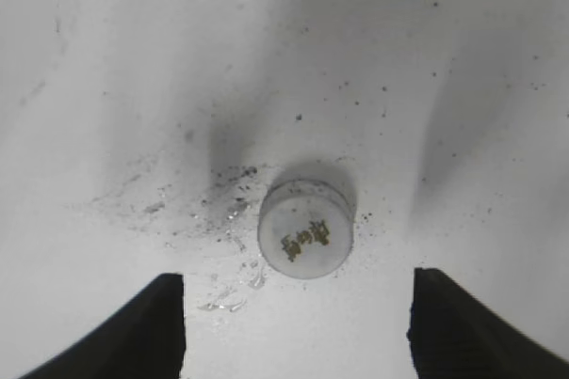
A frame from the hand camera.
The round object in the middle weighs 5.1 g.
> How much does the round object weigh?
The round object weighs 5.1 g.
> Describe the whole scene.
A small, pale round object with brown marks on its top sits near the middle of a light, dirty surface. Dark specks and smudges are scattered around it, and soft shadows fall across the surface. Two dark gripper fingers reach in from the bottom left and bottom right.
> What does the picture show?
A small whitish round object with brown marks sits on a speckled pale surface, with two dark gripper fingers at the lower edges.
> What planar move lines the claw up with the cap located at (306, 230), no forward motion, in m?
right 0.003 and up 0.011
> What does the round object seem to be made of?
Pale, cloudy plastic
> how far forward must the claw go to be level with the cap located at (306, 230)
I need it in m.
0.022
